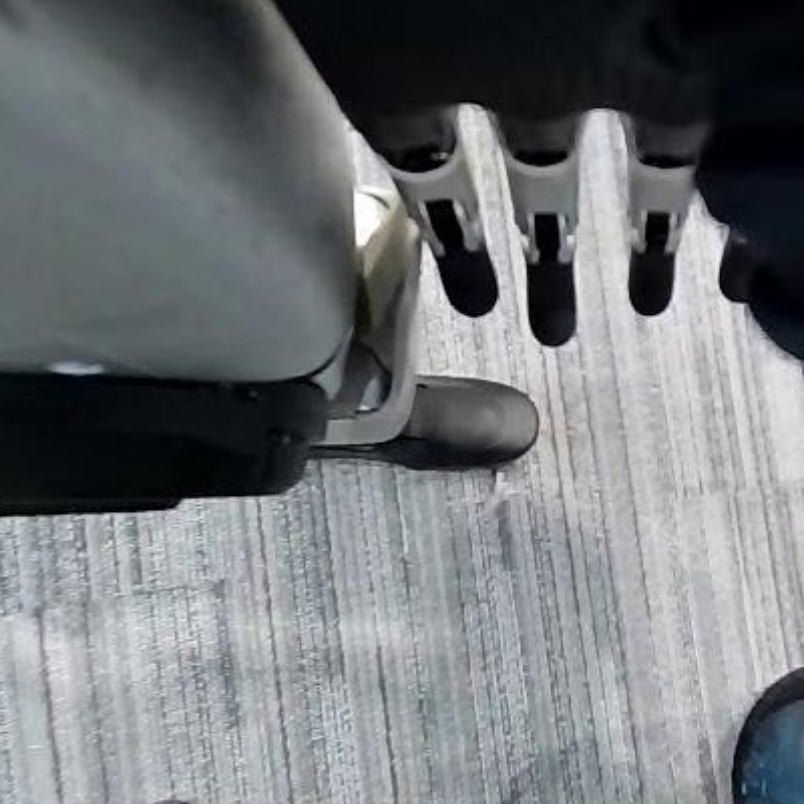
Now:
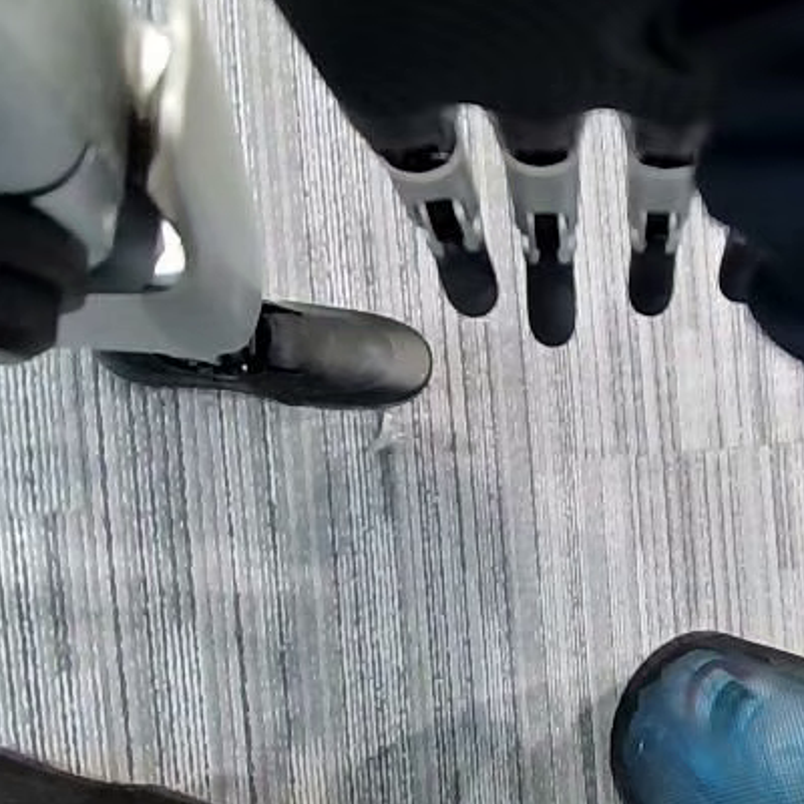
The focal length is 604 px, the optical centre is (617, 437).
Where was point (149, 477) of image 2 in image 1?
[300, 542]
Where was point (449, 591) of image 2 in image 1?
[566, 635]
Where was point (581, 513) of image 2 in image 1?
[685, 551]
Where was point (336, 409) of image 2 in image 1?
[457, 469]
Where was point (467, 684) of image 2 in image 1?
[589, 726]
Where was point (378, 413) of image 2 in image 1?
[493, 469]
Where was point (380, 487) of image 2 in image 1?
[498, 538]
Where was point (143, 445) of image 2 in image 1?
[294, 513]
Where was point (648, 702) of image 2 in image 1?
[763, 741]
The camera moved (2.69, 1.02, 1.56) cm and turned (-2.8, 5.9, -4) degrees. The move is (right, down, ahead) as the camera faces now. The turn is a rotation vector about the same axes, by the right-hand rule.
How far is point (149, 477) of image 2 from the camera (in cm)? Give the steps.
In image 1: (300, 542)
Lens distortion: small
Corrected for the turn = (300, 542) rotated by (2.8, -5.9, 4) degrees = (212, 492)
Disparity in x = 212 − 149 = 63 px
Pixels from centre = 212 − 617 = -405 px
Depth = (focal length × move right − pixels from centre × move ahead) ÷ disparity = (604 × 2.69 − (-405) × 1.56) ÷ 63 = (1624.76 − (-631.8)) ÷ 63 = 2256.56 ÷ 63 = 35.8 cm
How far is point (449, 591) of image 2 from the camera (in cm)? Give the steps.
In image 1: (566, 635)
Lens distortion: small
Corrected for the turn = (566, 635) rotated by (2.8, -5.9, 4) degrees = (491, 599)
Disparity in x = 491 − 449 = 42 px
Pixels from centre = 491 − 617 = -126 px
Depth = (focal length × move right − pixels from centre × move ahead) ÷ disparity = (604 × 2.69 − (-126) × 1.56) ÷ 42 = (1624.76 − (-196.56)) ÷ 42 = 1821.32 ÷ 42 = 43.4 cm
